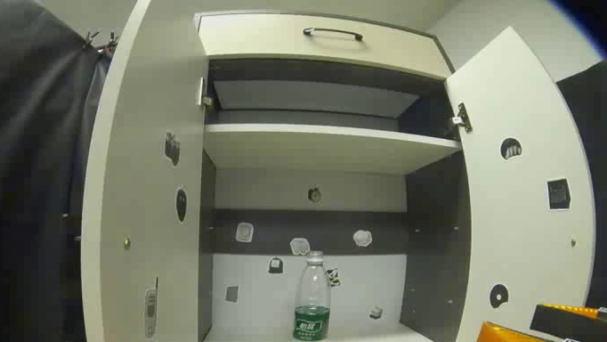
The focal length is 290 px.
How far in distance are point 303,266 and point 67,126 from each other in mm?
755

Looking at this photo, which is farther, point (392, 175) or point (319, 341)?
point (392, 175)

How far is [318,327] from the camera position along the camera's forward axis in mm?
388

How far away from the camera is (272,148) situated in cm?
54.0

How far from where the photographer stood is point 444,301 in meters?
0.475

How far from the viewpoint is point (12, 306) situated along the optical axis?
0.313 metres

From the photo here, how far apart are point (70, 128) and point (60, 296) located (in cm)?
52.7

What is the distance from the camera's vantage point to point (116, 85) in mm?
149

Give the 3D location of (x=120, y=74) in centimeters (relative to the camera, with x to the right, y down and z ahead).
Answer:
(-11.4, -8.1, 15.3)

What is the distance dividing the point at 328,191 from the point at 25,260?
2.541 ft

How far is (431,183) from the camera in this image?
619mm

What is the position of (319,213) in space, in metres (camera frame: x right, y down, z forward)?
(0.041, 0.113, 0.675)

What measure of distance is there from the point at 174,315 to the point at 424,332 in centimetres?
55.1

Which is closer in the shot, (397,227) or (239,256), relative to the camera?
(239,256)

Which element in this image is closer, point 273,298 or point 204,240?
point 204,240

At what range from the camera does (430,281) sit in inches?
21.64

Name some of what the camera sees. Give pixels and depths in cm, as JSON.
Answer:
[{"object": "bottle", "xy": [312, 297], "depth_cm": 41.4}, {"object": "cabinet", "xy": [325, 42], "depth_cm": 50.3}]

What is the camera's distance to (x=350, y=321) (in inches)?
24.08
